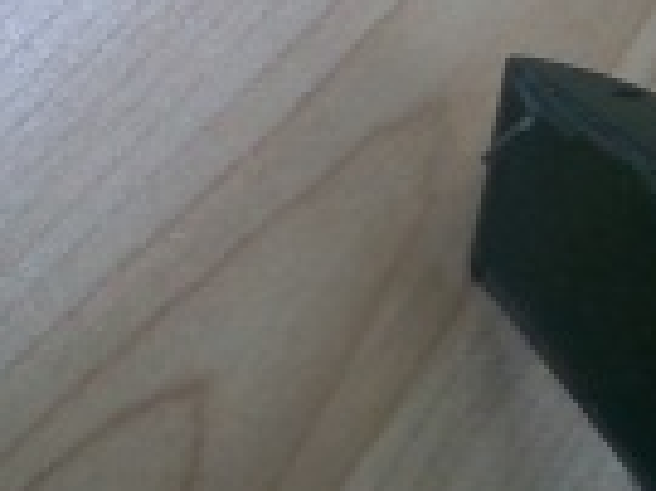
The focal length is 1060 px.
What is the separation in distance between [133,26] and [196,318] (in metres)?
0.032

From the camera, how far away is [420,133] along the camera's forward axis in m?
0.121

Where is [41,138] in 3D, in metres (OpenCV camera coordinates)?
(-0.030, -0.011, 0.108)

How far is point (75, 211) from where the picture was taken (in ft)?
0.353

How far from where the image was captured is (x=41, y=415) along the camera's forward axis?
103mm

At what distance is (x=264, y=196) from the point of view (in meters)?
0.114

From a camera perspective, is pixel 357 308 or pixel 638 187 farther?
pixel 357 308

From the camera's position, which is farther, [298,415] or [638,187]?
[298,415]

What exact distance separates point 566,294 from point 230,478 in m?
0.038

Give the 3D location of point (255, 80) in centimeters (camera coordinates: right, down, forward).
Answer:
(-0.8, -1.8, 11.6)

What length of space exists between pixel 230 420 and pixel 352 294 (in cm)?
1.8

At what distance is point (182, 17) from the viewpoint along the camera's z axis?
11.5 centimetres

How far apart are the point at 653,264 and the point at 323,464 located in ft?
0.139

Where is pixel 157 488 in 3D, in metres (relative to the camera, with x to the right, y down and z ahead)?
(-0.017, 0.024, 0.106)

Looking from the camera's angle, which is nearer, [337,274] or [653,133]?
[653,133]

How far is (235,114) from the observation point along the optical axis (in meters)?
0.115

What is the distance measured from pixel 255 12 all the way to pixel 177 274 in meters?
0.031

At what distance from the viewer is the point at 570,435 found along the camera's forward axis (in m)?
0.119

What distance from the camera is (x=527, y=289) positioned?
0.315 feet

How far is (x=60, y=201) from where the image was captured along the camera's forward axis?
0.107m

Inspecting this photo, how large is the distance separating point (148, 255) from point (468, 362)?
0.035 m
